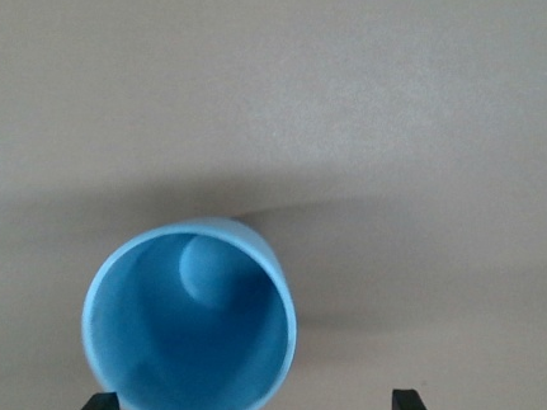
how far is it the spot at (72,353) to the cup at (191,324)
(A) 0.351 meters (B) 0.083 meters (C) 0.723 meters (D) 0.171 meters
B
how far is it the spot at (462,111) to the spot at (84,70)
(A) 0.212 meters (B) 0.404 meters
A
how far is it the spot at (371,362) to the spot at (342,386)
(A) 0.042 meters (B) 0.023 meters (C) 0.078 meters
B
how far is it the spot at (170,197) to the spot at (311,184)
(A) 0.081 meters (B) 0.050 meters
A
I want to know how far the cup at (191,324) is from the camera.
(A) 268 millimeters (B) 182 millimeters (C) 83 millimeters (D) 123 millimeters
A
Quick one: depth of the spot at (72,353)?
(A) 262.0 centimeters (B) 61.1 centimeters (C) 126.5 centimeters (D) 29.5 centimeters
D
